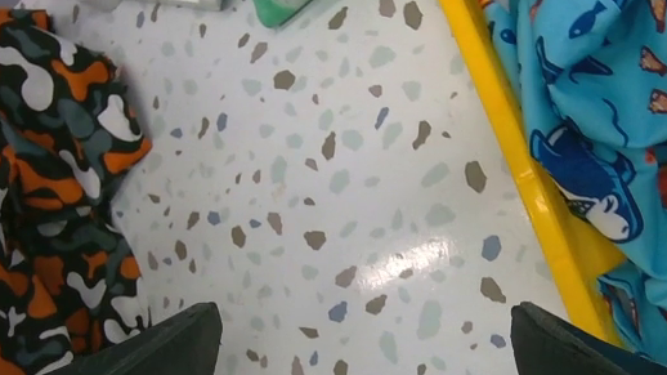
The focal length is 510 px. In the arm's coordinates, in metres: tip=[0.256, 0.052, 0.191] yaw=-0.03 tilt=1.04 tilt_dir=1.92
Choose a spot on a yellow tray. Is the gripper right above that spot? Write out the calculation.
Yellow tray: pixel (578, 253)
Where the gripper would land: (523, 295)
Offset right in the image ≈ 0.039 m
Offset up in the image ≈ 0.022 m
Image right, in the arm's axes = (cos(yaw), sin(yaw)) = (cos(-0.03), sin(-0.03)) = (1.000, -0.030)
Image up, in the arm's axes = (-sin(yaw), cos(yaw)) = (0.030, 1.000)
Move = offset right · image right + offset up · image up = 0.039 · (1.000, -0.030) + 0.022 · (0.030, 1.000) = (0.040, 0.021) m
Goal = tip + move = (0.256, 0.052) + (0.040, 0.021) = (0.296, 0.073) m
Distance to move = √(0.040² + 0.021²) = 0.045 m
Lined up (within 0.02 m)? 0.045 ≥ 0.02, so no
